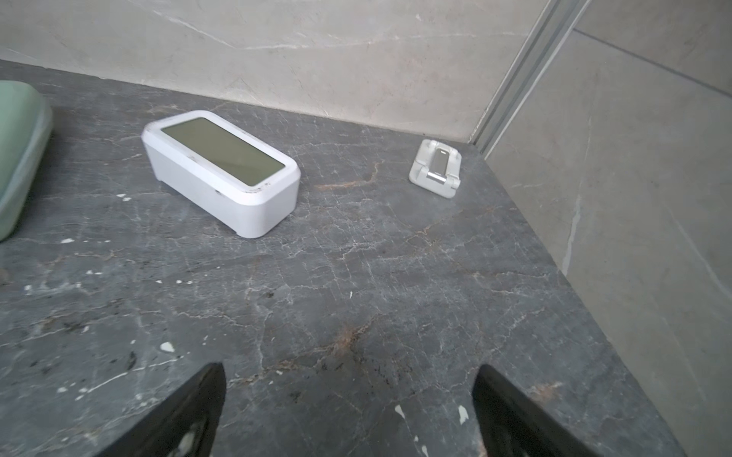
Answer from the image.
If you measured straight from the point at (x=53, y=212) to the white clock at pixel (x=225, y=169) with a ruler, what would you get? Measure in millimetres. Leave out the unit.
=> 139
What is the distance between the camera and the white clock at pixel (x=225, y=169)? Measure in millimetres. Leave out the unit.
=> 215
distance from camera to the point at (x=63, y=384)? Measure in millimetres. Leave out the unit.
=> 145
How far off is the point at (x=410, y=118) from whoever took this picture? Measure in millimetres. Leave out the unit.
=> 473
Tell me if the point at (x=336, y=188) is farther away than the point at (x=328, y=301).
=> Yep
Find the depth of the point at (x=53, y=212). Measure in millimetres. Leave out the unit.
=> 206
